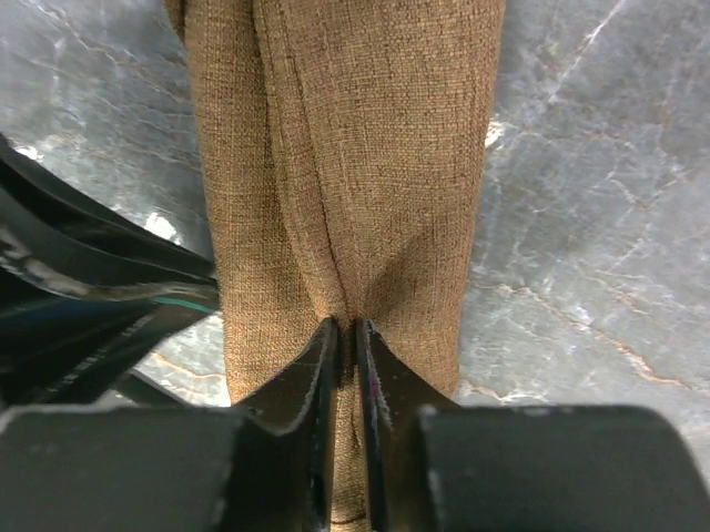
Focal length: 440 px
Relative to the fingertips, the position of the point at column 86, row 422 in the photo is lower.
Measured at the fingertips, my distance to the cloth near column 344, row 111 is 7cm.
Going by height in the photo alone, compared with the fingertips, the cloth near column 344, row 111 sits higher.
